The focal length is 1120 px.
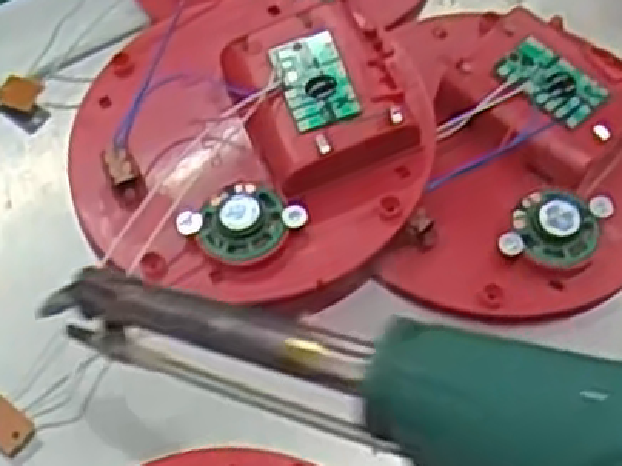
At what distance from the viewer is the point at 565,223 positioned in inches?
14.61

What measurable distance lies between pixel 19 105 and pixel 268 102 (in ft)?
0.322

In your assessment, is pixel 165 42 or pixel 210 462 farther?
pixel 165 42

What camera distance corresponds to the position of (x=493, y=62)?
39.8cm

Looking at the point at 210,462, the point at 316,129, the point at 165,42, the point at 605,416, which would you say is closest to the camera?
the point at 605,416

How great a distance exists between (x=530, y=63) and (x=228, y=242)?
12.5cm

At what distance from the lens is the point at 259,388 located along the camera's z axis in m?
0.273

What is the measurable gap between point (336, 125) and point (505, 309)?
81 mm

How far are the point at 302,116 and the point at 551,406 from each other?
0.176 metres

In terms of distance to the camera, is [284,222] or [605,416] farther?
[284,222]

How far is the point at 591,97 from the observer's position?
15.42 inches

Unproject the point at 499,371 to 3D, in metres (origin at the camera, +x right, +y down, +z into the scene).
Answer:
(0.037, 0.028, 0.226)

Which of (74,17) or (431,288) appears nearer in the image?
(431,288)

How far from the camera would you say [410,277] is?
37.7 cm

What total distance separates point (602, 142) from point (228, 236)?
13.0cm

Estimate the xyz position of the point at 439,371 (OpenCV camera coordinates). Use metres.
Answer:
(0.026, 0.028, 0.230)

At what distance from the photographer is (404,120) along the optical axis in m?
0.366

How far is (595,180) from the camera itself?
0.382 meters

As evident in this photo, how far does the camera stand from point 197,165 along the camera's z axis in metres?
0.369

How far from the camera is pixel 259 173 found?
38.3cm

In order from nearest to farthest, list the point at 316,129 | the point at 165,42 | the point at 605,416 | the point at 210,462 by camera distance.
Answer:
1. the point at 605,416
2. the point at 210,462
3. the point at 316,129
4. the point at 165,42

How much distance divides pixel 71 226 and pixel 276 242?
0.246 ft

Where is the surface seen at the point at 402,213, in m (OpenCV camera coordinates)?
(0.029, -0.006, 0.365)
